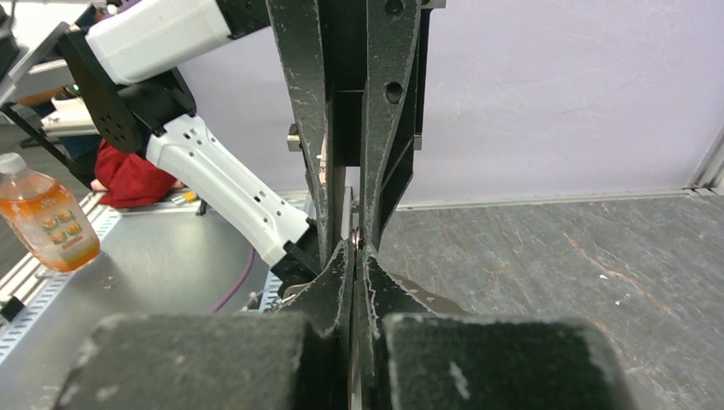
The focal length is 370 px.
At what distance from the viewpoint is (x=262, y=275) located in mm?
591

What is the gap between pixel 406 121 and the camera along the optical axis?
187mm

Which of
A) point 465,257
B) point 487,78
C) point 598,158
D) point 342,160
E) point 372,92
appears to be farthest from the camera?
point 598,158

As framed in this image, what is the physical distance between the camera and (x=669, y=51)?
60.0cm

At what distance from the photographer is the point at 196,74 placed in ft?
2.094

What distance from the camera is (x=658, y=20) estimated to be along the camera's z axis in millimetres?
573

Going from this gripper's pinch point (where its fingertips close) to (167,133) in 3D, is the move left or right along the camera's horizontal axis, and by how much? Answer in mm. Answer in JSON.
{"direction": "left", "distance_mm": 206}

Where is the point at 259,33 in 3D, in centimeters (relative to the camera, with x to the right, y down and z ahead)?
(-16.4, -27.9, 59.5)

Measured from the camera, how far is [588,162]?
0.734m

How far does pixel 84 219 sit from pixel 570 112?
86.4cm

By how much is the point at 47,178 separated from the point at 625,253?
2.987 feet

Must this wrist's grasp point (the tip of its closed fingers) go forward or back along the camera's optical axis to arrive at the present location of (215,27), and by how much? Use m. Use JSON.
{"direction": "forward", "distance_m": 0.136}

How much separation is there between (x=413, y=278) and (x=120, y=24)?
47.0 centimetres

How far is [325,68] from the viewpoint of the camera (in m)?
0.158

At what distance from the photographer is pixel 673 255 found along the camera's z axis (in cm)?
57.0

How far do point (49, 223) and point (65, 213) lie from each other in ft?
0.082

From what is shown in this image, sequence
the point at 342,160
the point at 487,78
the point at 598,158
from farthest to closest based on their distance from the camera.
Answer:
1. the point at 598,158
2. the point at 487,78
3. the point at 342,160

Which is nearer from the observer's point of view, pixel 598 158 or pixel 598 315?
pixel 598 315

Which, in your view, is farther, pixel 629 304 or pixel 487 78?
pixel 487 78

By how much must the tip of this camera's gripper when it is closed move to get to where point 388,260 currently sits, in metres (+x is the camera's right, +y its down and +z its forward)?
(0.047, 0.072, 0.453)

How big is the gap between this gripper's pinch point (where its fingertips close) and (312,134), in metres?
0.053

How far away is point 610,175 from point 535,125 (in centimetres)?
21.4

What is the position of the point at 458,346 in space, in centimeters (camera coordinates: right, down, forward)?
(0.9, 1.2, 3.2)

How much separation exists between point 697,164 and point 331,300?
943 millimetres

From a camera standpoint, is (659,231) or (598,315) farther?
(659,231)

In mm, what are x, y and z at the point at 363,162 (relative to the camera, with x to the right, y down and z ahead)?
(1, -19, 162)

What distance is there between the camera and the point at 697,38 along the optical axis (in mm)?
588
